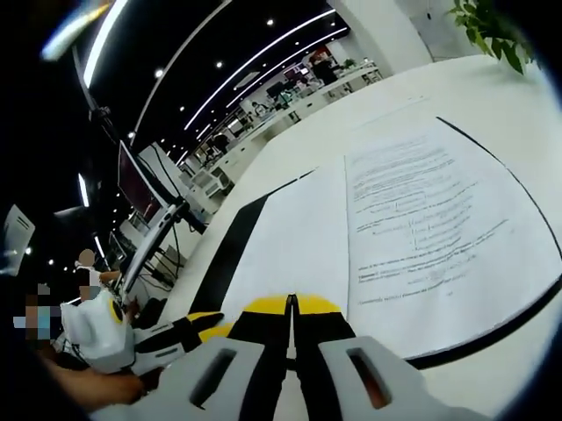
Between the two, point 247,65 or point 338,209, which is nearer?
point 338,209

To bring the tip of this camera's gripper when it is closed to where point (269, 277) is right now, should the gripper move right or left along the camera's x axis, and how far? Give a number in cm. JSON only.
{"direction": "left", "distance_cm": 2.6}

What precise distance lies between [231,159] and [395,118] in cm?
264.3

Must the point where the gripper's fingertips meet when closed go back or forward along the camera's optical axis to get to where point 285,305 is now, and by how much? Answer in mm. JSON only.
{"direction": "back", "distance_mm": 34}

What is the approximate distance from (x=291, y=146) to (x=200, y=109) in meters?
5.590

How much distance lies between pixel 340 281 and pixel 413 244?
0.067 metres

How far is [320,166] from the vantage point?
0.349 m

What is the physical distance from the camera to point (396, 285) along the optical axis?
0.107m

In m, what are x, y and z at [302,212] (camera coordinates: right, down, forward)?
(0.020, -0.004, 0.259)

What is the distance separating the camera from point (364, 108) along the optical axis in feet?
1.520

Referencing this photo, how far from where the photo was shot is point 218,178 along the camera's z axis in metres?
2.976

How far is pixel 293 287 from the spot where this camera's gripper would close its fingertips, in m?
0.047

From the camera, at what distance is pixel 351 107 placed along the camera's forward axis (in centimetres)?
55.4

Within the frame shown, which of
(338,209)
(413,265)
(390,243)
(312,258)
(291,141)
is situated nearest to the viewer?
(413,265)

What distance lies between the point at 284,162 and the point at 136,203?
55.4 centimetres

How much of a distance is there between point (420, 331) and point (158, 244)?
0.529m

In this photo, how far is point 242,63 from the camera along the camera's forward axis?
3653 mm

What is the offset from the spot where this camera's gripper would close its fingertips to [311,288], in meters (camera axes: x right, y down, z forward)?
(0.017, 0.004, 0.032)

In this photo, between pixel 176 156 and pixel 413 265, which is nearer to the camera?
pixel 413 265

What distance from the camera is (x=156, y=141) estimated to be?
397.4cm

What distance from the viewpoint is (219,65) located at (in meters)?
2.926

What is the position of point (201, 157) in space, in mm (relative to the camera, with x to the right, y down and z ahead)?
(-2709, -1817, 5152)

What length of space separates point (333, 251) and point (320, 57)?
684.3 centimetres

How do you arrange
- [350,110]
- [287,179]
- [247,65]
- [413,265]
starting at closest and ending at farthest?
[413,265] → [287,179] → [350,110] → [247,65]

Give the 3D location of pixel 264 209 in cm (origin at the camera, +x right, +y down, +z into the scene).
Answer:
(-4.6, -1.2, 36.3)

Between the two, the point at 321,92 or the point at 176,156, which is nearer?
the point at 321,92

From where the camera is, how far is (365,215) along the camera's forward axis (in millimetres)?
175
